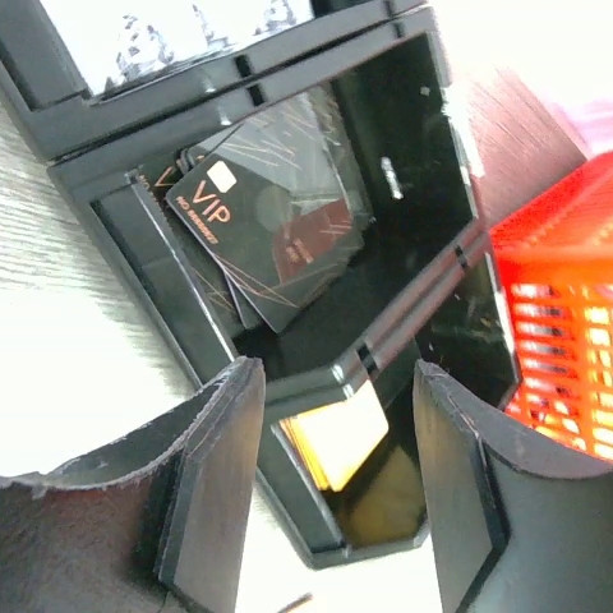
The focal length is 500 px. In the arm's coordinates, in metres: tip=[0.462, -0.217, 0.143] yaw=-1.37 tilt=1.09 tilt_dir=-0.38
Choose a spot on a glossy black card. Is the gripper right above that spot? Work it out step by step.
Glossy black card: pixel (273, 222)
Where the gripper would land: (191, 348)
Error right in the image ≈ 0.049 m
Error up in the image ≈ 0.057 m
Image right, in the arm's axes = (cos(yaw), sin(yaw)) = (cos(-1.37), sin(-1.37)) = (0.199, -0.980)
Image up, in the arm's axes = (-sin(yaw), cos(yaw)) = (0.980, 0.199)
Move = error right × image right + error up × image up = 0.049 × (0.199, -0.980) + 0.057 × (0.980, 0.199) = (0.066, -0.037) m
Target = tip + move = (0.462, -0.217) + (0.066, -0.037) = (0.528, -0.254) m
Length of the move = √(0.066² + (-0.037)²) = 0.076 m
Lined up (within 0.02 m)? 0.076 ≥ 0.02, so no
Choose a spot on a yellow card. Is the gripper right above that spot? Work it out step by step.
Yellow card: pixel (337, 439)
Where the gripper would land: (191, 348)
Error right in the image ≈ 0.098 m
Error up in the image ≈ -0.062 m
Image right, in the arm's axes = (cos(yaw), sin(yaw)) = (cos(-1.37), sin(-1.37)) = (0.199, -0.980)
Image up, in the arm's axes = (-sin(yaw), cos(yaw)) = (0.980, 0.199)
Move = error right × image right + error up × image up = 0.098 × (0.199, -0.980) + (-0.062) × (0.980, 0.199) = (-0.041, -0.108) m
Target = tip + move = (0.462, -0.217) + (-0.041, -0.108) = (0.421, -0.325) m
Length of the move = √((-0.041)² + (-0.108)²) = 0.116 m
Lined up (within 0.02 m)? 0.116 ≥ 0.02, so no
